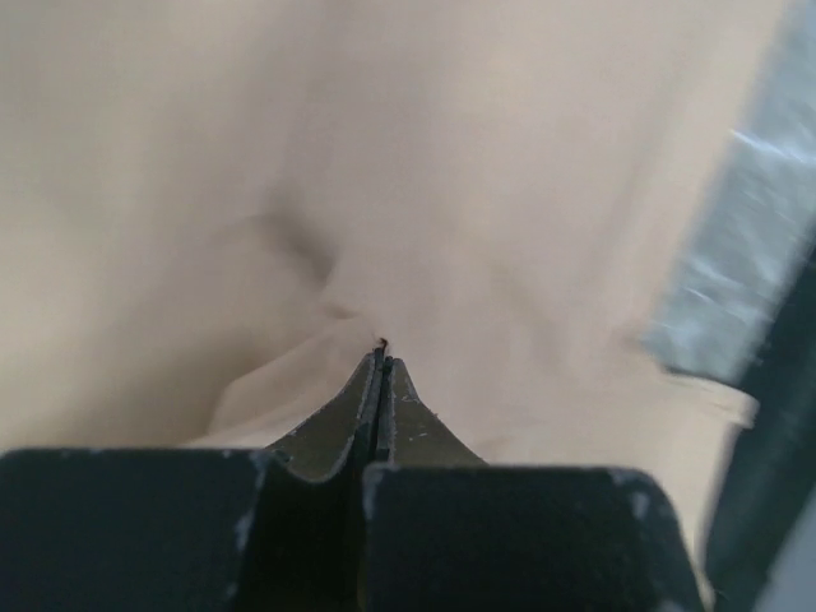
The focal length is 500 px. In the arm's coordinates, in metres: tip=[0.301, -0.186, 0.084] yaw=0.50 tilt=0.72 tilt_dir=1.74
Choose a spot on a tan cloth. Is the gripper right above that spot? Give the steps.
Tan cloth: at (253, 188)
Spot straight below the gripper: (349, 315)
Offset right in the picture ≈ -0.037 m
Offset up in the picture ≈ 0.054 m
Picture right, in the arm's axes = (cos(yaw), sin(yaw)) = (cos(0.50), sin(0.50)) = (0.878, 0.479)
Picture up, in the arm's axes = (-sin(yaw), cos(yaw)) = (-0.479, 0.878)
Move = offset right · picture right + offset up · picture up = -0.037 · (0.878, 0.479) + 0.054 · (-0.479, 0.878) = (-0.058, 0.030) m
Target = tip + move = (0.301, -0.186) + (-0.058, 0.030) = (0.243, -0.156) m
Length of the move = √((-0.058)² + 0.030²) = 0.065 m
Lined up (within 0.02 m)? 0.065 ≥ 0.02, so no
